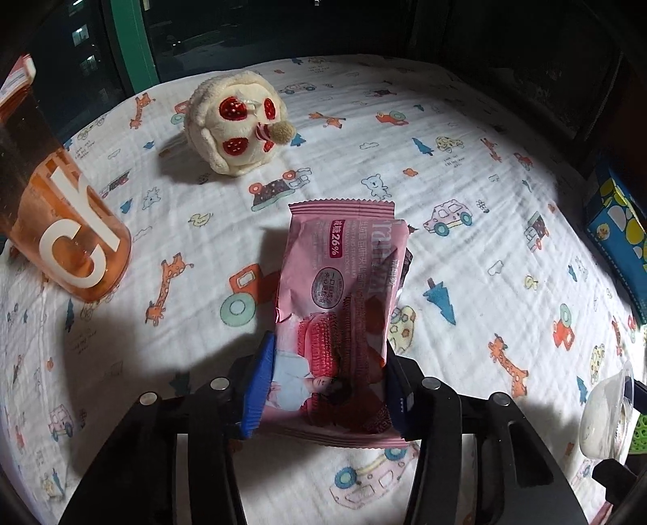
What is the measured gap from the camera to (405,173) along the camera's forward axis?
0.647 feet

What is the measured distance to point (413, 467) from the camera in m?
0.097

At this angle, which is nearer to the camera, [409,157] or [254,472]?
[254,472]

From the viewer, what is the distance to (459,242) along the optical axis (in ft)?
0.539

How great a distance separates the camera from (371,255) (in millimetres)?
118

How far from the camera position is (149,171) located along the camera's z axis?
20.2 centimetres

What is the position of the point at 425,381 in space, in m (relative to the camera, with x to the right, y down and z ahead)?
(0.037, 0.038, 0.078)

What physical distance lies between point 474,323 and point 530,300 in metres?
0.065

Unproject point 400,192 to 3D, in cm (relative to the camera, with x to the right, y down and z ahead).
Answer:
(6.2, -6.6, 18.5)

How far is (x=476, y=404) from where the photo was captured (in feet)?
0.221

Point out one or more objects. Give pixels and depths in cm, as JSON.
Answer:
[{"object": "printed bedsheet", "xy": [465, 133], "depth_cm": 24.6}, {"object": "pink snack wrapper", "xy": [343, 307], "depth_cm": 11.7}, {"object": "plush toy", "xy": [239, 121], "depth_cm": 14.0}]

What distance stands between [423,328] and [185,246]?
16.8 centimetres

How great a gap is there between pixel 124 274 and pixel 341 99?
0.313 meters

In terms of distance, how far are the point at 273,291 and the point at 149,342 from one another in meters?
0.090

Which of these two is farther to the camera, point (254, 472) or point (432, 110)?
point (432, 110)

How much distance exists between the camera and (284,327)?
121 millimetres

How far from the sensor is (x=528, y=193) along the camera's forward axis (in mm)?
199

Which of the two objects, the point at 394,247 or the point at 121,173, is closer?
the point at 394,247
